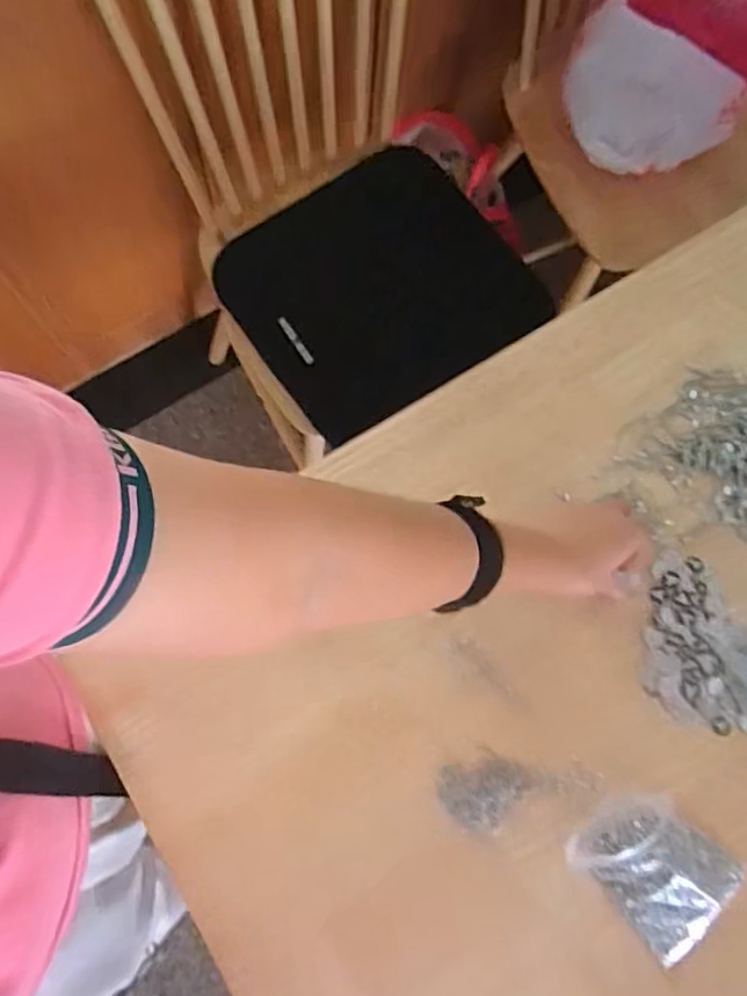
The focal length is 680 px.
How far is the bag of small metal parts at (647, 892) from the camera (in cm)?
48.0
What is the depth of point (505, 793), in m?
0.50
